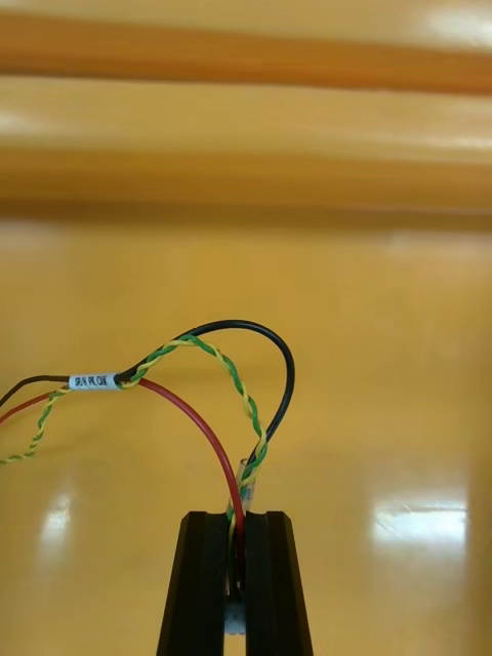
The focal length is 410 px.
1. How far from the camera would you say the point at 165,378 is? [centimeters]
roughly 16.9 centimeters
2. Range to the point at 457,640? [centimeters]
roughly 20.4 centimeters
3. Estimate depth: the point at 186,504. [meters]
roughly 0.181 meters
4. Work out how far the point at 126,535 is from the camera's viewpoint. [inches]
roughly 7.2 inches
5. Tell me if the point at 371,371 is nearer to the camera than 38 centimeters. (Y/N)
Y
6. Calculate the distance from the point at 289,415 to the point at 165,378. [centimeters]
roughly 5.5 centimeters
